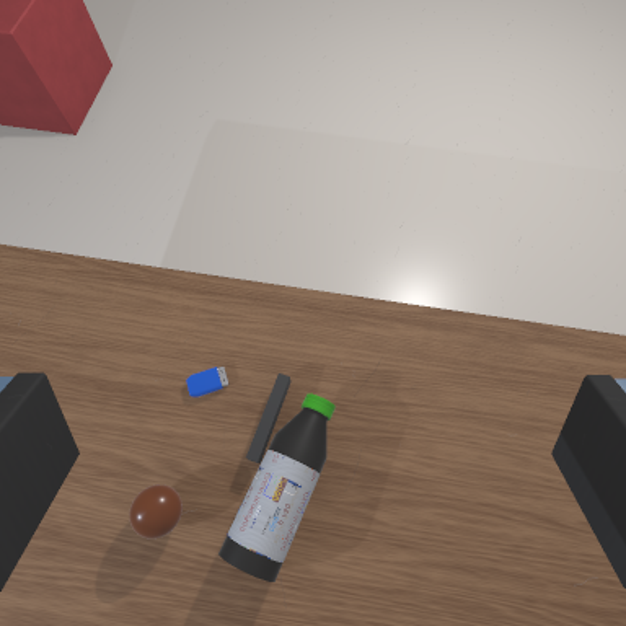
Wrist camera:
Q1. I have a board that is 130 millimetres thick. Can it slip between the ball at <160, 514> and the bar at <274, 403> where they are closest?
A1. No.

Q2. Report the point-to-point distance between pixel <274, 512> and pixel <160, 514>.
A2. Approximately 95 millimetres.

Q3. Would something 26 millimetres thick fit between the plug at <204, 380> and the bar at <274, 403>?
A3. Yes.

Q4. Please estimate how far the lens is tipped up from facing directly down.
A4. Approximately 24 degrees.

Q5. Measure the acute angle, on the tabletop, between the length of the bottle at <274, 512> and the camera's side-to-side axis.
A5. Approximately 66 degrees.

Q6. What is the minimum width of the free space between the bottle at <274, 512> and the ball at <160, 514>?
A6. Approximately 44 millimetres.

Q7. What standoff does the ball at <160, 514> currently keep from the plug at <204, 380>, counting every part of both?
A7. Approximately 85 millimetres.

